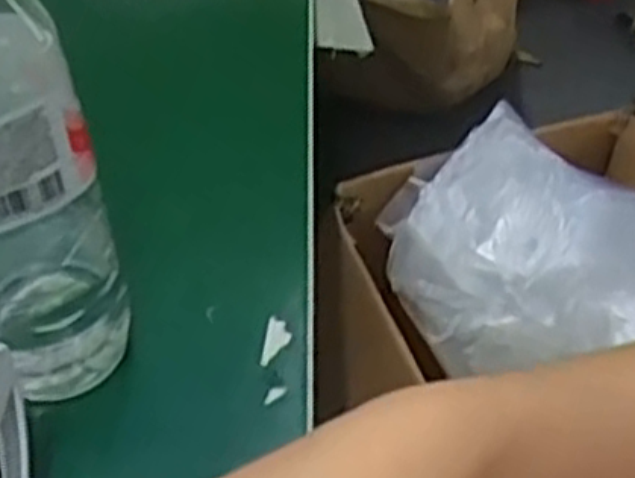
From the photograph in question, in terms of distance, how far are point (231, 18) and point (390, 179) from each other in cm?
53.5

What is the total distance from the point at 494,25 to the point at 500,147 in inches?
12.93

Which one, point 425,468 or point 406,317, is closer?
point 425,468

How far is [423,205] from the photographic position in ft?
3.552

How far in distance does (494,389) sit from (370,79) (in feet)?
4.094

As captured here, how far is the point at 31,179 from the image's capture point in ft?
1.158

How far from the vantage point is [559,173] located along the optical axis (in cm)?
112.0

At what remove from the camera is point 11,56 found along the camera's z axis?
374mm

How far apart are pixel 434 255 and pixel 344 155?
540 millimetres

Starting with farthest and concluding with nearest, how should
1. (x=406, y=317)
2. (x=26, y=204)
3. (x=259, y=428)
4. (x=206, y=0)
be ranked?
1. (x=406, y=317)
2. (x=206, y=0)
3. (x=259, y=428)
4. (x=26, y=204)

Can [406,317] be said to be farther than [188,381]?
Yes

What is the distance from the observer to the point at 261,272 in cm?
48.8

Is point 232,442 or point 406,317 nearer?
point 232,442

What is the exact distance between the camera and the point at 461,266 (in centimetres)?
109.9

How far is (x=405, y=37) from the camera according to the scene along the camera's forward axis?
124.7 centimetres

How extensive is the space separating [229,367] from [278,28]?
245mm

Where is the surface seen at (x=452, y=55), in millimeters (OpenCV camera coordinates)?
(178, -243, 1318)

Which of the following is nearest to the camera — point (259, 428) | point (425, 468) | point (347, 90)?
point (425, 468)

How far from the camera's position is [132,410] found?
17.52 inches

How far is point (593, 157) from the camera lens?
1.214 m

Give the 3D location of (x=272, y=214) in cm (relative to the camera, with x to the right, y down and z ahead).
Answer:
(-2.3, -1.3, 52.8)

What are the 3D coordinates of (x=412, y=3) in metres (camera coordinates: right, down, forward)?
(0.112, -0.276, 1.169)

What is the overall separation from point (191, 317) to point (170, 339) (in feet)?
0.047
